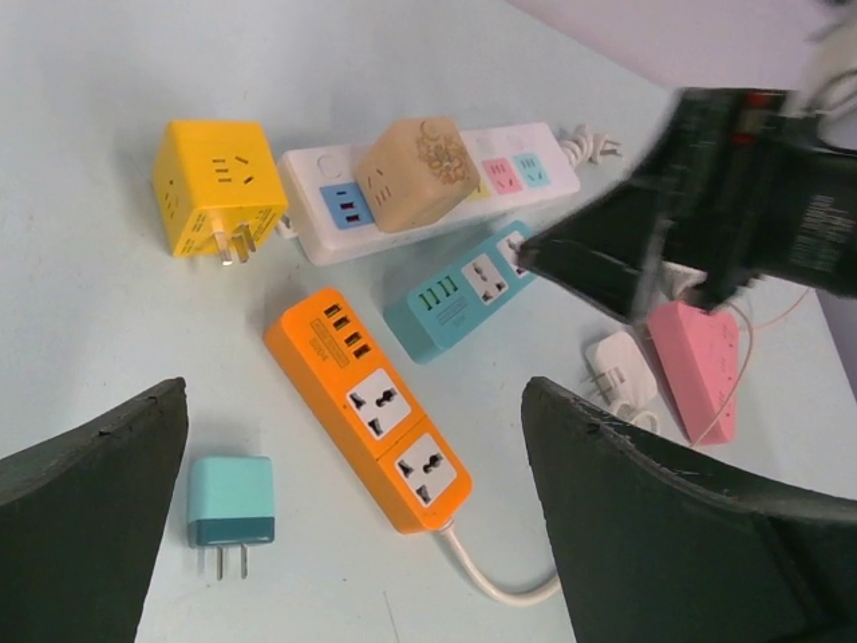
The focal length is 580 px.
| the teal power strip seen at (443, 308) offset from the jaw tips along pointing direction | 18.6 centimeters. |
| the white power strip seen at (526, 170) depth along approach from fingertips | 35.1 centimeters. |
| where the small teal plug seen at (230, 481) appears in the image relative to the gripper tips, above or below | Below. |
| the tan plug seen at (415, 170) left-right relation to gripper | Right. |
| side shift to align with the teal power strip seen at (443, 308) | Right by 6.1 centimeters. |
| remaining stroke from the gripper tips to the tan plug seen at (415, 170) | 22.2 centimeters. |
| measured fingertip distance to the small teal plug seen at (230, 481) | 17.4 centimeters. |
